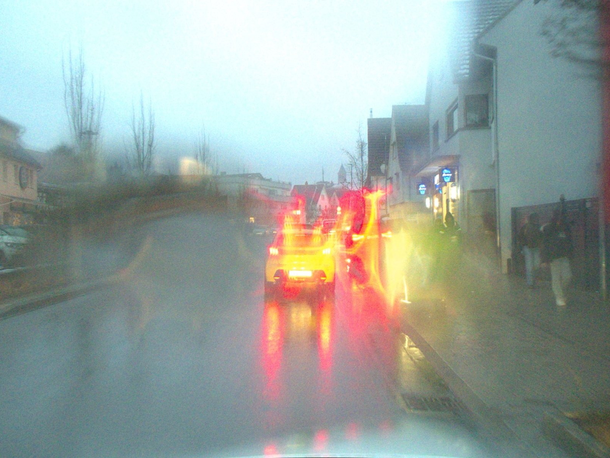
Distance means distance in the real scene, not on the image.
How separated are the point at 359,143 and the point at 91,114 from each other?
15324mm

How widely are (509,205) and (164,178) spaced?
172 ft

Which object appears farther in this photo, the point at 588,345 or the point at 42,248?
the point at 42,248

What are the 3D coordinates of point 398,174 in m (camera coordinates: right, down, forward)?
(6.99, -3.87, 45.78)

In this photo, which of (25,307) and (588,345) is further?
(25,307)

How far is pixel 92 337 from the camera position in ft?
28.2

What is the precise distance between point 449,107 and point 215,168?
17428 mm

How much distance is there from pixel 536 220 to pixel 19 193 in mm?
44706

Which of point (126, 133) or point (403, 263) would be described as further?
point (126, 133)

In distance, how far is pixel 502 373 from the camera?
633 cm

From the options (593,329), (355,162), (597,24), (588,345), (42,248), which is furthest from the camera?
(355,162)

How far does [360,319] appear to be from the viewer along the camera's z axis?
10.3m

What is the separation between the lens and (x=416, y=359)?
10.5 meters

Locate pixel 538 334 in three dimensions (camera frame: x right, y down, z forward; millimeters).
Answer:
(3169, 1364, 8298)

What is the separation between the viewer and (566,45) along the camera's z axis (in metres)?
3.68

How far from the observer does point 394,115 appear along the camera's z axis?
47593 millimetres

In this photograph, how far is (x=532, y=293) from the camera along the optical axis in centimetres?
1266

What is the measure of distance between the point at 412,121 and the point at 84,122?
31552mm

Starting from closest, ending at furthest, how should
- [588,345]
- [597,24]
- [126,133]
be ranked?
[597,24] < [588,345] < [126,133]

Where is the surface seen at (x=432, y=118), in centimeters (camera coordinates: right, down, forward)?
(637, -524, 3046)

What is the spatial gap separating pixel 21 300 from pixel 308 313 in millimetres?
5912

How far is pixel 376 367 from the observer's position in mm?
6860

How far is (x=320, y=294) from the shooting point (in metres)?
14.0
